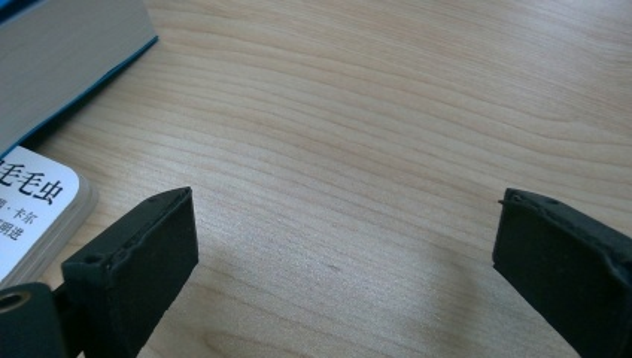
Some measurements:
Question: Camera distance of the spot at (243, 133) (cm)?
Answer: 13.2 cm.

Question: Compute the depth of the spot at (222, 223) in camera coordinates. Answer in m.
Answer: 0.114 m.

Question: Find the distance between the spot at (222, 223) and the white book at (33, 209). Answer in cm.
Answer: 5.8 cm.

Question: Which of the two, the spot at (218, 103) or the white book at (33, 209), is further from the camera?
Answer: The spot at (218, 103).

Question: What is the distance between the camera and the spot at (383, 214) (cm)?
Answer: 11.7 cm.

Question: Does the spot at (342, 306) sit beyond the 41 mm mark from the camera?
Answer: Yes.

